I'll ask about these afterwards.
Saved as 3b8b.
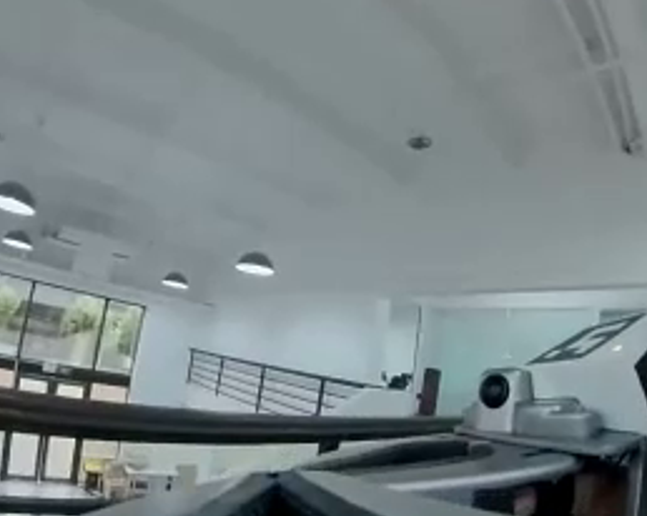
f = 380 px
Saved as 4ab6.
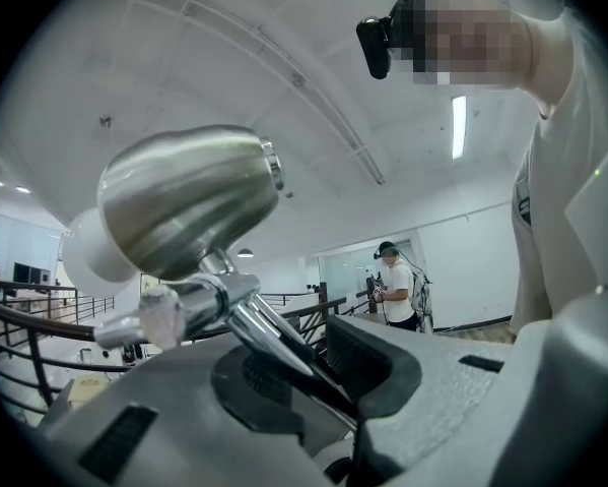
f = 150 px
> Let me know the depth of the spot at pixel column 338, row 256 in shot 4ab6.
approx. 5.9 m
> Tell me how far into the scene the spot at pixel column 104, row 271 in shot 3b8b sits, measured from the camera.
approx. 6.2 m
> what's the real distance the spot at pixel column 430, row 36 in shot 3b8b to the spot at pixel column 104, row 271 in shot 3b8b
approx. 6.3 m
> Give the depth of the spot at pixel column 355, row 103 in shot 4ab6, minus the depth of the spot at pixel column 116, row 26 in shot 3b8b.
-1.2 m
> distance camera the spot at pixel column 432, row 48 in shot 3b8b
approx. 2.9 m
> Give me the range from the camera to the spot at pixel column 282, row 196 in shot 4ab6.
approx. 4.2 m
